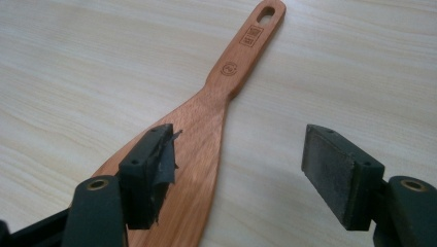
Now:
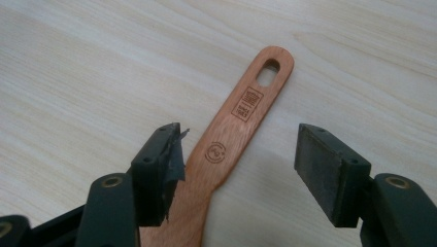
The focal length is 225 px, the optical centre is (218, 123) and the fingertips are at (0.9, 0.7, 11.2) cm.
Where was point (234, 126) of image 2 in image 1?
[242, 50]
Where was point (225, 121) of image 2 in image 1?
[235, 48]
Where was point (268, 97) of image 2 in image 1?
[267, 29]
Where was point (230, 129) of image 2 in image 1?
[239, 52]
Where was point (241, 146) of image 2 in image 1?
[249, 63]
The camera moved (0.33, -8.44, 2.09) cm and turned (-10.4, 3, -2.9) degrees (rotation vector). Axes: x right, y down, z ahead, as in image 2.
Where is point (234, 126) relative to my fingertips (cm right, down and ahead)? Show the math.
In image 1: (242, 50)
Lens distortion: small
With the camera's turn undone = (242, 50) rotated by (10.4, -3, 2.9) degrees = (237, 3)
Parallax in y = 3 - 126 = -123 px
Pixels from centre = 3 - 123 = -120 px
Depth = (focal length × move down - pixels from centre × move ahead) / parallax = (225 × (-8.44) - (-120) × 2.09) / (-123) = (-1899 - (-250.8)) / (-123) = -1648.2 / (-123) = 13.4 cm
Right of the camera = (x - centre x) × depth / focal length = (234 - 218) × 13.4 / 225 = 1.0 cm
Down from the camera = (y - centre y) × depth / focal length = (126 - 123) × 13.4 / 225 = 0.2 cm
From the fingertips = (right, down, depth) - fingertips = (1.0, 0.2, 13.4) - (0.9, 0.7, 11.2) = (0.1, -0.5, 2.2) cm
Between the fingers? no
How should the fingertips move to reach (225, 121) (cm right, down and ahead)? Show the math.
In image 1: (235, 48)
Lens distortion: small
With the camera's turn undone = (235, 48) rotated by (10.4, -3, 2.9) degrees = (229, 0)
Parallax in y = 0 - 121 = -121 px
Pixels from centre = 0 - 123 = -123 px
Depth = (focal length × move down - pixels from centre × move ahead) / parallax = (225 × (-8.44) - (-123) × 2.09) / (-121) = (-1899 - (-257.07)) / (-121) = -1641.93 / (-121) = 13.6 cm
Right of the camera = (x - centre x) × depth / focal length = (225 - 218) × 13.6 / 225 = 0.4 cm
Down from the camera = (y - centre y) × depth / focal length = (121 - 123) × 13.6 / 225 = -0.1 cm
From the fingertips = (right, down, depth) - fingertips = (0.4, -0.1, 13.6) - (0.9, 0.7, 11.2) = (-0.5, -0.8, 2.4) cm
Between the fingers? no
